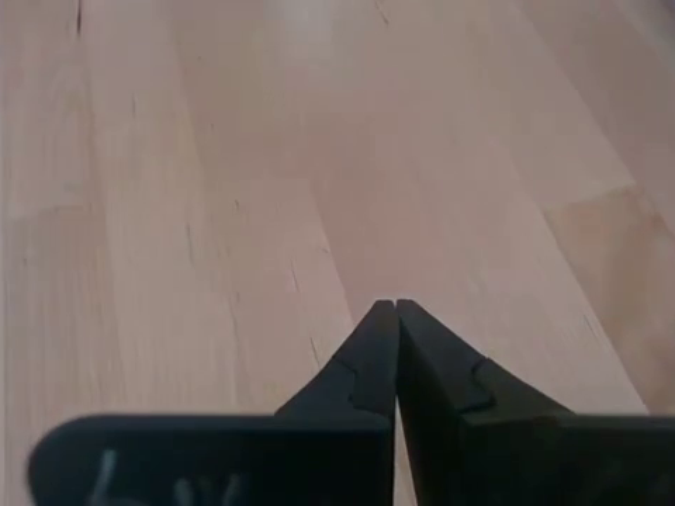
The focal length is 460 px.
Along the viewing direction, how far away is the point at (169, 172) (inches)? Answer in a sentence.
It's 8.8 inches away.

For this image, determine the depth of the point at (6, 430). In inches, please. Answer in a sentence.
That's 7.1 inches.

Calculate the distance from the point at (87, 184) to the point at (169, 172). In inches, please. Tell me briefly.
~1.6 inches

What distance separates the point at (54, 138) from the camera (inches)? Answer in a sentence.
It's roughly 9.4 inches from the lens.

